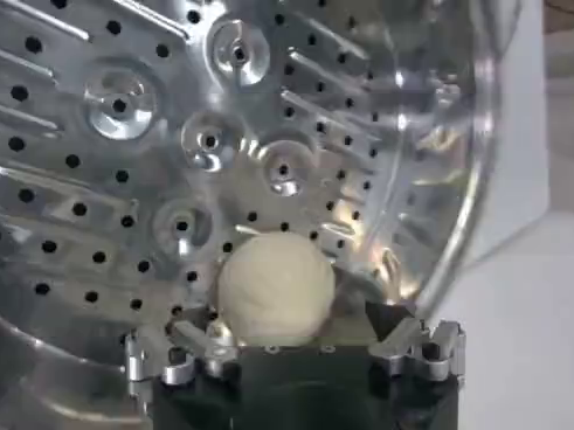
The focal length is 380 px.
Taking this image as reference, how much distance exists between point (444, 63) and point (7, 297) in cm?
26.9

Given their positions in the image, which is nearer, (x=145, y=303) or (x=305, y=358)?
(x=305, y=358)

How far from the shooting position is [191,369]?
12.2 cm

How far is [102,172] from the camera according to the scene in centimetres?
19.1

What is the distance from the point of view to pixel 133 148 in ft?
0.641

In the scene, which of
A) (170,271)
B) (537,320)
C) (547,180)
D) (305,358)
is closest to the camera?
(305,358)

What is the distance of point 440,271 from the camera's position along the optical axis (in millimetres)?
221

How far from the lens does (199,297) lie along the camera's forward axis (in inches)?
8.91

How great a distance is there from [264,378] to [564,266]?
0.560m

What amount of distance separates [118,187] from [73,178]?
0.071 feet

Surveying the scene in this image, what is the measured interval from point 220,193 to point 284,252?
5.1cm

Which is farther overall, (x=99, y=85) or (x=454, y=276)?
(x=454, y=276)

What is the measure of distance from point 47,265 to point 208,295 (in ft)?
0.288

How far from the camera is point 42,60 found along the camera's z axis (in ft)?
0.560

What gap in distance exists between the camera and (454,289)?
0.550 m

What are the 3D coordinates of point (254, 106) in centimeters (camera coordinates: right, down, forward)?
(-1.9, -6.3, 22.2)

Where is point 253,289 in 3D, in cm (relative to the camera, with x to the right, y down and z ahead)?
(-1.9, 4.1, 20.9)

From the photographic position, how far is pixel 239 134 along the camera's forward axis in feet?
0.722

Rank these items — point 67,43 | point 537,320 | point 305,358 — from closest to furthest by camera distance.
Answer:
point 305,358 < point 67,43 < point 537,320

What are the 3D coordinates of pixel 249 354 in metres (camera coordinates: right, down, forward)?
(-0.013, 0.048, 0.131)

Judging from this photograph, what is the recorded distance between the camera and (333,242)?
0.259m

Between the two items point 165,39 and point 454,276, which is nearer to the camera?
point 165,39

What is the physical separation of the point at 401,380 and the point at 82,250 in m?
0.163
